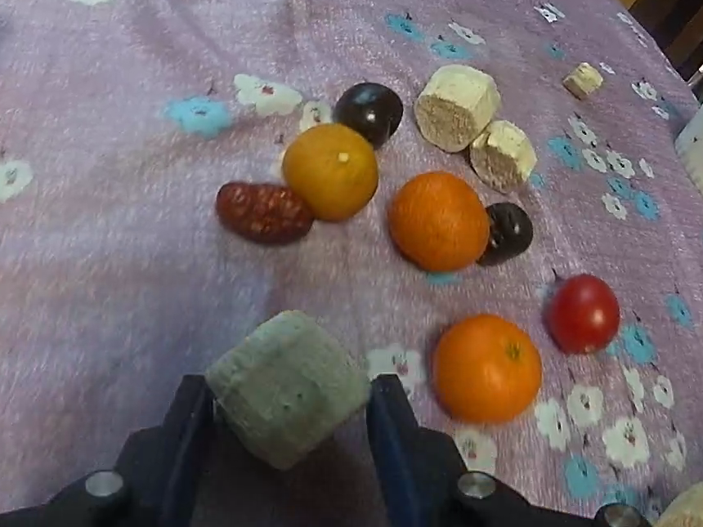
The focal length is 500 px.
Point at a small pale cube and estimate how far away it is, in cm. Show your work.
Pixel: (284, 390)
Opposite edges: (234, 430), (340, 344)
Span in pixels = √((340 - 234)² + (430 - 344)²) = 136 px
Real span ≈ 3.1 cm
Distance from the camera = focal length × real span / span in pixels = 500 × 3.1 / 136 = 11.4 cm
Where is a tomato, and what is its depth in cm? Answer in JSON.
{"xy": [583, 313], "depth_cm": 16.1}
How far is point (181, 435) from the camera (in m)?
0.095
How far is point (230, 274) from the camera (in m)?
0.153
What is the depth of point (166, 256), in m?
0.149
